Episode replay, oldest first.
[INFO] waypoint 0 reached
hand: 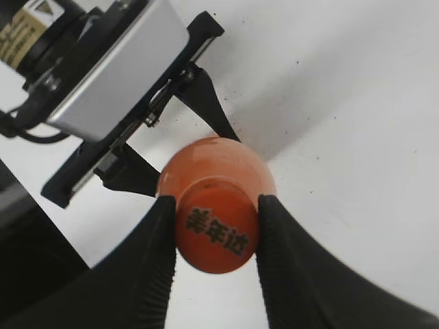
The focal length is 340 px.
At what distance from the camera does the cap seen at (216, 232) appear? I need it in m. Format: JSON {"result_m": 0.11}
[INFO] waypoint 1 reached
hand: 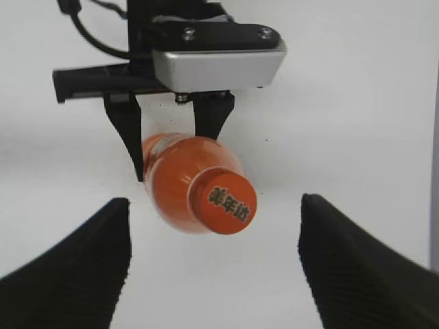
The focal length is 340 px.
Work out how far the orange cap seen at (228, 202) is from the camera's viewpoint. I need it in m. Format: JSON {"result_m": 0.15}
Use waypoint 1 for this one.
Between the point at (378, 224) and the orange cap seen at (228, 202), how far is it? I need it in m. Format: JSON {"result_m": 0.39}
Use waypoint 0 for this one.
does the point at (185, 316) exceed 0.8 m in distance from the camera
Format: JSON {"result": false}
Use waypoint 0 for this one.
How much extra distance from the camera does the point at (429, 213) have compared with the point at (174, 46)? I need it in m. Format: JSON {"result_m": 0.21}
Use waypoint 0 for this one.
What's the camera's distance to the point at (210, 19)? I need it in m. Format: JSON {"result_m": 0.22}
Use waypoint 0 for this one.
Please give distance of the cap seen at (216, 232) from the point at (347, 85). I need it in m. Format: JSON {"result_m": 0.29}
